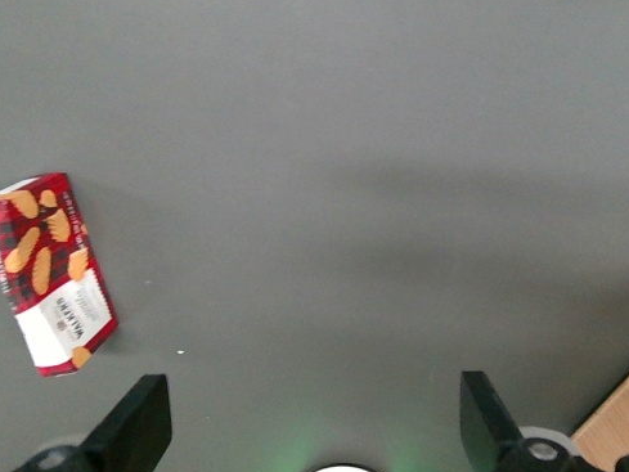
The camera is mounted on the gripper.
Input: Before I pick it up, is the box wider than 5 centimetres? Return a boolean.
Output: True
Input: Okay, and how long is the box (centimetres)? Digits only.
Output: 21.3
